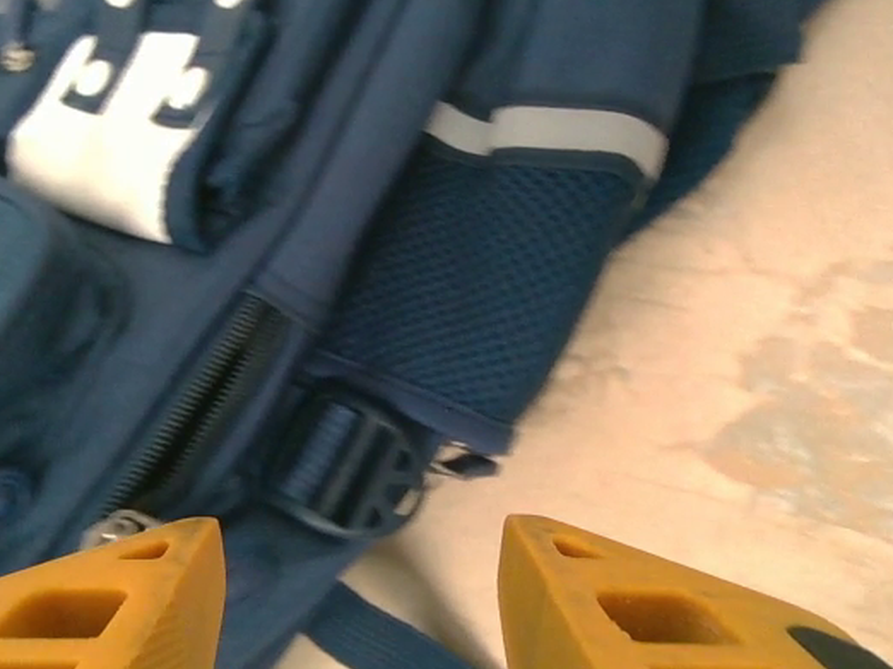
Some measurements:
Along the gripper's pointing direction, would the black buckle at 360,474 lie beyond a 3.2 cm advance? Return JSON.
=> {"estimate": true}
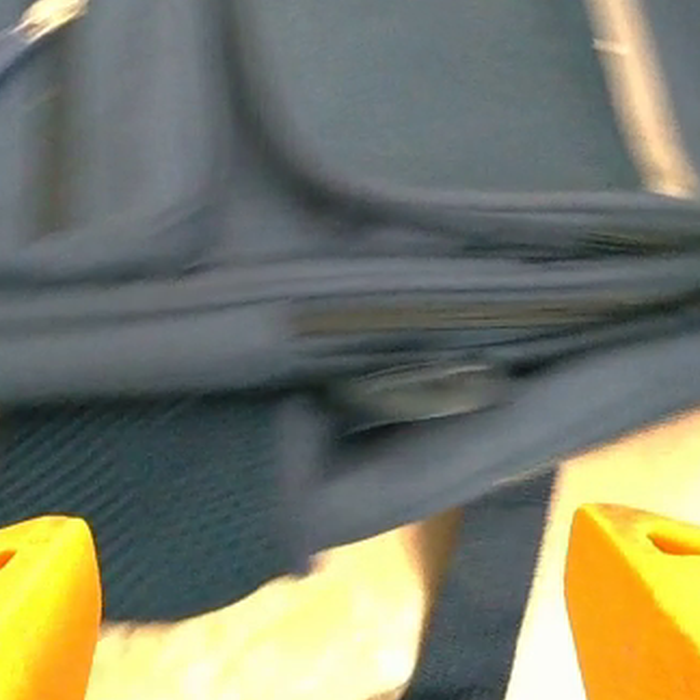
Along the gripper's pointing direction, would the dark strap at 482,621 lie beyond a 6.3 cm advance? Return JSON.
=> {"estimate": true}
